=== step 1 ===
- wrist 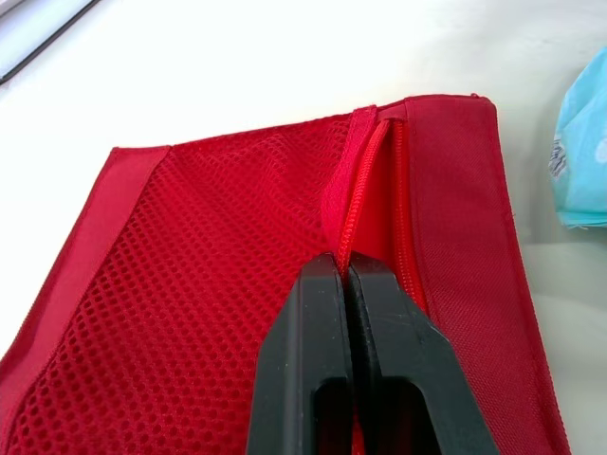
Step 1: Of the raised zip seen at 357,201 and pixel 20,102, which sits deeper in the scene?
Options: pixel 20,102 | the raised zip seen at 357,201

pixel 20,102

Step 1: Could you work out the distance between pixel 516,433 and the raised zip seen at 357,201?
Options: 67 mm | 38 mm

67 mm

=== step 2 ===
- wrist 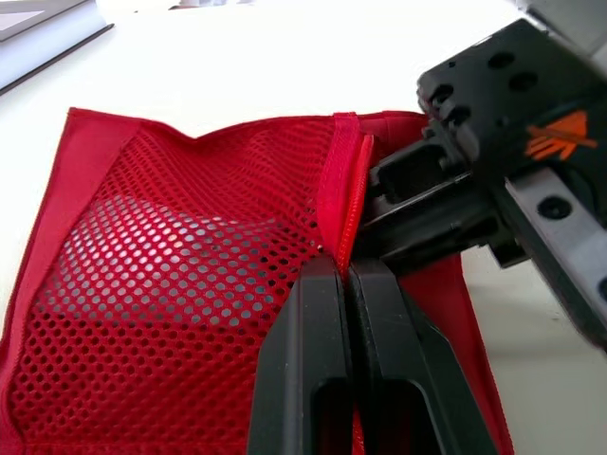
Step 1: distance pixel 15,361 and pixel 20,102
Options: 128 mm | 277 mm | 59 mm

277 mm

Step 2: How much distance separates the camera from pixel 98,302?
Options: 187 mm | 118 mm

118 mm

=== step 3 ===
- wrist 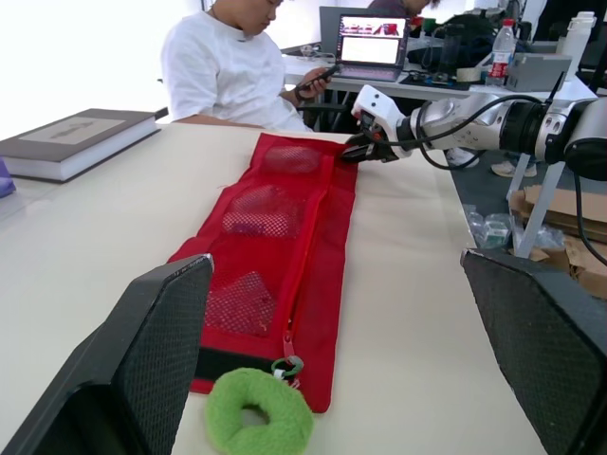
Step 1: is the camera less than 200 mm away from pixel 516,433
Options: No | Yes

Yes

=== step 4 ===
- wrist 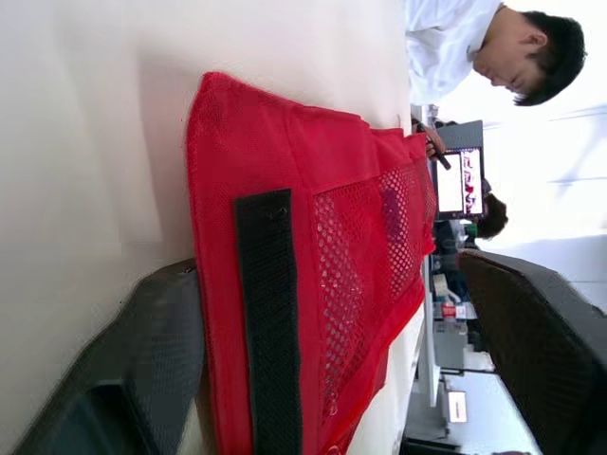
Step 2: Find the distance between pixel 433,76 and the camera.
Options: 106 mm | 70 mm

106 mm

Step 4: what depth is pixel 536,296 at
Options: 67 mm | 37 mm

67 mm

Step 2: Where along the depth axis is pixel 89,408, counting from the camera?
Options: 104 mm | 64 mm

104 mm

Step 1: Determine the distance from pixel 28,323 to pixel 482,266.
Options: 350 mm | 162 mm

162 mm

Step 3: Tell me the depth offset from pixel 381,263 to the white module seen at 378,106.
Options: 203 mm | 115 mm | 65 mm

115 mm

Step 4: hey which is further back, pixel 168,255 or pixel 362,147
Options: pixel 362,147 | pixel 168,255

pixel 362,147

